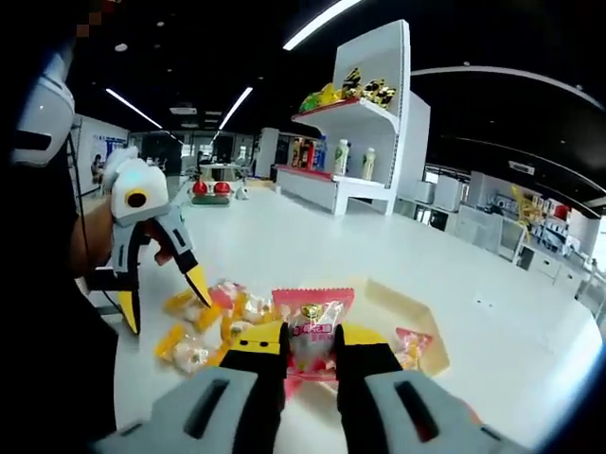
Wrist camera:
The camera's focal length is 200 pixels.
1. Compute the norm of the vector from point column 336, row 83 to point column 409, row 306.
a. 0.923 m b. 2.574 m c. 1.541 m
c
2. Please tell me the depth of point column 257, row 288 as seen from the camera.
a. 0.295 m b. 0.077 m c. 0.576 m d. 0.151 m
a
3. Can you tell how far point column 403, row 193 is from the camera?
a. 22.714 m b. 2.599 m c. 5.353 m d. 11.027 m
b
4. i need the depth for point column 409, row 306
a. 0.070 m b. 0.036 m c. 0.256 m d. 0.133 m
c
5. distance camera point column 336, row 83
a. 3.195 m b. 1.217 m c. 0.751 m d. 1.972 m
b
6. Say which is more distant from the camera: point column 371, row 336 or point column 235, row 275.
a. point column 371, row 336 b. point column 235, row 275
b
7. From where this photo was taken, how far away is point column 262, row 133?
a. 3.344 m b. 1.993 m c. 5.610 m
c
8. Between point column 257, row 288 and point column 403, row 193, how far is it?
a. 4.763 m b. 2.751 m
b
